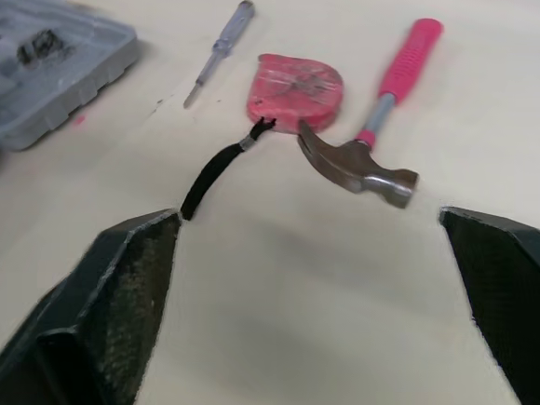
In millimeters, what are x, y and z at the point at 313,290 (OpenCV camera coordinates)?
(18, 37, 155)

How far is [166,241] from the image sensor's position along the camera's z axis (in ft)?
0.295

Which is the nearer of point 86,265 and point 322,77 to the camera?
point 86,265

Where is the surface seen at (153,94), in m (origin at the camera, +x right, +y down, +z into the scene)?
(-0.076, -0.070, 0.237)

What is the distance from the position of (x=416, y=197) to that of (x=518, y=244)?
117 mm

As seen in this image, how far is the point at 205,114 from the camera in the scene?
0.226 meters

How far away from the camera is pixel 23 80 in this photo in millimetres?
241

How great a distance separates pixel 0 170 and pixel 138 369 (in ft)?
0.605

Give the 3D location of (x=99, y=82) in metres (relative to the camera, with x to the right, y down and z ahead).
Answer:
(-0.111, -0.078, 0.236)

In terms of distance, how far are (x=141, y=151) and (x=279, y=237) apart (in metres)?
0.097

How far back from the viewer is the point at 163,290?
86mm

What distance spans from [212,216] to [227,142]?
5.1cm

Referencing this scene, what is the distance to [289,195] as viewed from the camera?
0.190 meters

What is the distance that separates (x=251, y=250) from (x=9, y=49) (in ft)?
0.751

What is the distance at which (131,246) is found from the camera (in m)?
0.070

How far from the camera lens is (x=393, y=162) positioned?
0.650 ft

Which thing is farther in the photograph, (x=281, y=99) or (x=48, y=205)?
(x=281, y=99)

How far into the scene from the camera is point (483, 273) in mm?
82

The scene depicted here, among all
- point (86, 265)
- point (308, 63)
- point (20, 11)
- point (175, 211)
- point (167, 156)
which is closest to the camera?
point (86, 265)

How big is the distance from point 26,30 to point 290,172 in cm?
23.2

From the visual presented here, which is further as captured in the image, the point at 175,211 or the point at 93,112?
the point at 93,112

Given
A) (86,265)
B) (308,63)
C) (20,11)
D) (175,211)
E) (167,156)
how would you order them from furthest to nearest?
(20,11) → (308,63) → (167,156) → (175,211) → (86,265)

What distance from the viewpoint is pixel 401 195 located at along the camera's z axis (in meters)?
0.183
